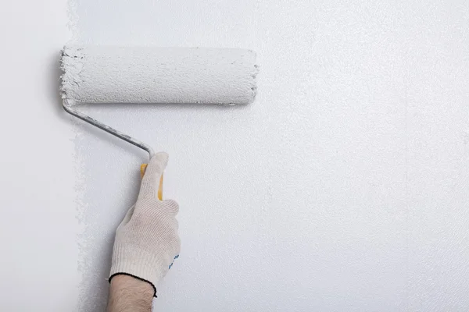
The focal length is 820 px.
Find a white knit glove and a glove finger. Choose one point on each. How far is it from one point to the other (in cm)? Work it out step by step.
White knit glove: pixel (147, 231), depth ~ 106.5 cm
Glove finger: pixel (153, 175), depth ~ 107.1 cm
Offset in the image plane ~ 7.3 cm
Depth offset = 107.1 - 106.5 = 0.6 cm
Straight-line distance = sqrt(offset in the image plane**2 + depth offset**2) = sqrt(7.3**2 + 0.6**2) = 7.3 cm
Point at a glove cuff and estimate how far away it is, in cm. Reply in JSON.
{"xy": [137, 264], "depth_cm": 105.1}
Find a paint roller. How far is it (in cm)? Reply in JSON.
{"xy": [154, 79], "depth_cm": 105.5}
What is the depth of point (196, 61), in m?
1.06
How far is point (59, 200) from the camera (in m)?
1.11
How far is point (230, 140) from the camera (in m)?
1.12
